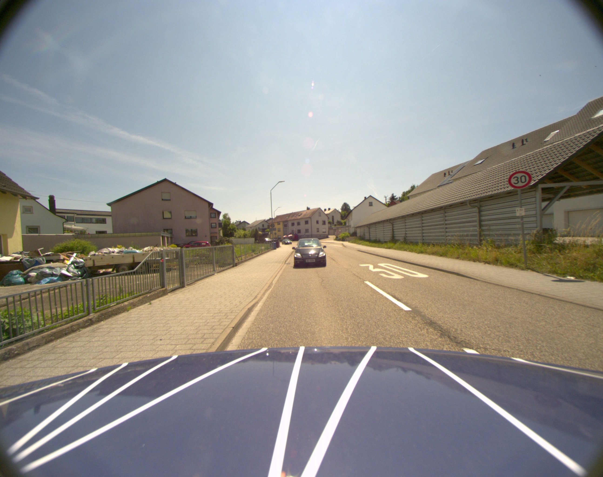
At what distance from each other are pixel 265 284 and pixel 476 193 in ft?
38.6

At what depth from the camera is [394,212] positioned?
22.8m

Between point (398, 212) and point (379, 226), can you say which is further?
point (379, 226)

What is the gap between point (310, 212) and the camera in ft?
239

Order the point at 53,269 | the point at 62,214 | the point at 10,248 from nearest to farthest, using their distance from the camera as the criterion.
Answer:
the point at 53,269 → the point at 10,248 → the point at 62,214

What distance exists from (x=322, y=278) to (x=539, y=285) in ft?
20.6

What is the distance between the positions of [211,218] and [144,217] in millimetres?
10272

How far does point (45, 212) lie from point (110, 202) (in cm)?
1687

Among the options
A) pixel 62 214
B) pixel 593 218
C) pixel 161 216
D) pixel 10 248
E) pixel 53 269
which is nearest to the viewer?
pixel 53 269

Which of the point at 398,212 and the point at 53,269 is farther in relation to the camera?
the point at 398,212

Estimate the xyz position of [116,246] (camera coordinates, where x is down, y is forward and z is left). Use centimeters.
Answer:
(55, 2267, 1994)

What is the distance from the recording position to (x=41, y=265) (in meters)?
9.70

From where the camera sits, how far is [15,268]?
9.72m

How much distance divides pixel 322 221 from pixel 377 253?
189 ft

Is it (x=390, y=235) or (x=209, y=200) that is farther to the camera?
(x=209, y=200)

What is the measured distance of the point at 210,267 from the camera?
9158 mm

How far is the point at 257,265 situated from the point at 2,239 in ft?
40.6

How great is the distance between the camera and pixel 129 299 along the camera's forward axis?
4.75 metres

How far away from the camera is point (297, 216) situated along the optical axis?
76206 millimetres

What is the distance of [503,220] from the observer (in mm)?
9568

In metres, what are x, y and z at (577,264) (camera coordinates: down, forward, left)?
(0.68, 6.01, -7.80)

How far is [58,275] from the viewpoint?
926cm

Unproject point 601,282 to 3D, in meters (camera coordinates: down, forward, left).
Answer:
(1.02, 5.22, -7.36)
